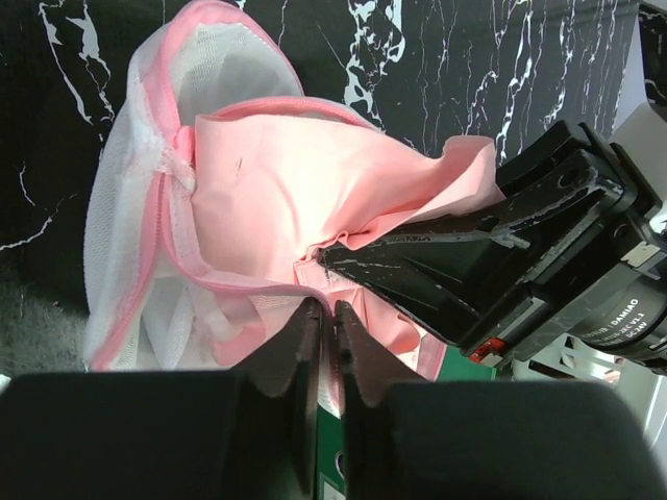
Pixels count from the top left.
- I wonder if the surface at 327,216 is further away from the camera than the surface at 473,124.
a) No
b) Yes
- a
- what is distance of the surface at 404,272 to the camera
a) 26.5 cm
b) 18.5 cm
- b
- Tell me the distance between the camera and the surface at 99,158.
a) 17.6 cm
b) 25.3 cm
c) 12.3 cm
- a
